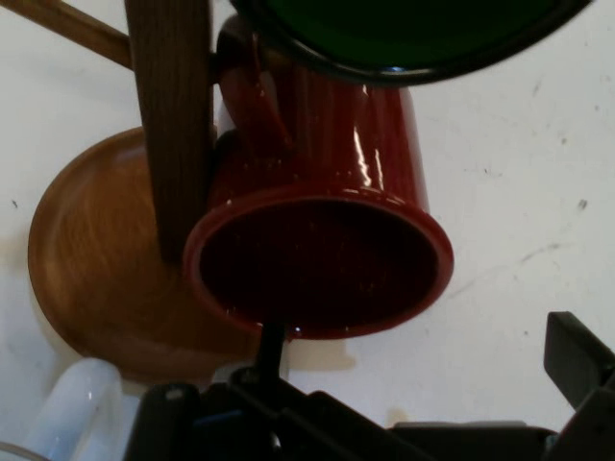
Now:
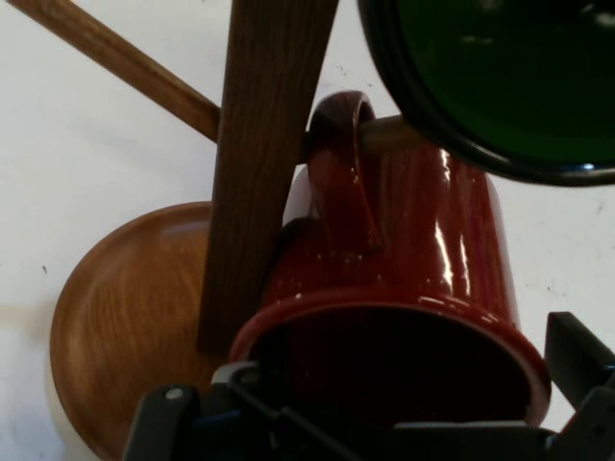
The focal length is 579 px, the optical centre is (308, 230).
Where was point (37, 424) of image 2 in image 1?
[30, 338]
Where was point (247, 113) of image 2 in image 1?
[153, 43]
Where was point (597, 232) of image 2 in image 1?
[532, 113]
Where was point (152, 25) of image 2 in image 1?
out of view
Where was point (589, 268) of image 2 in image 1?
[524, 148]
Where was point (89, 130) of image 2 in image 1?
[35, 65]
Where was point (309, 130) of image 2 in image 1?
[216, 50]
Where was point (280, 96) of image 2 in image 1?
[178, 25]
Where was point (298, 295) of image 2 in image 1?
[228, 201]
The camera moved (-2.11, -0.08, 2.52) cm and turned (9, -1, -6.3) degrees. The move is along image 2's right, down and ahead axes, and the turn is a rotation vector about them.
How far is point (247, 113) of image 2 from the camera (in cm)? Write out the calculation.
In image 1: (153, 43)
Lens distortion: small
Without the rotation = (153, 43) rotated by (-9, 1, 6.3) degrees = (185, 125)
Shift in x = 185 - 247 = -62 px
Pixels from centre = 185 - 308 = -123 px
Depth = (focal length · move right - pixels from centre · move ahead) / shift = (579 · (-2.11) - (-123) · 2.52) / (-62) = (-1221.69 - (-309.96)) / (-62) = -911.73 / (-62) = 14.7 cm
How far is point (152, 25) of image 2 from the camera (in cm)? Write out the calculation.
In image 1: out of view, so can't triangulate
Depth by eye ≈ 42.1 cm
